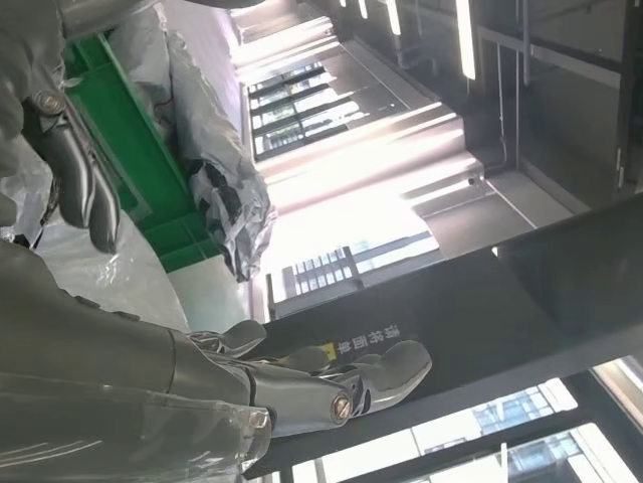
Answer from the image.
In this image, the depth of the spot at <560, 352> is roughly 0.355 m.
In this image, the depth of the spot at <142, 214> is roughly 0.601 m.
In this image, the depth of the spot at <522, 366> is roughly 0.356 m.
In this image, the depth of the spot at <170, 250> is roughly 0.621 m.
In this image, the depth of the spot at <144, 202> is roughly 0.595 m.
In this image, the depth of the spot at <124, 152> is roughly 0.556 m.
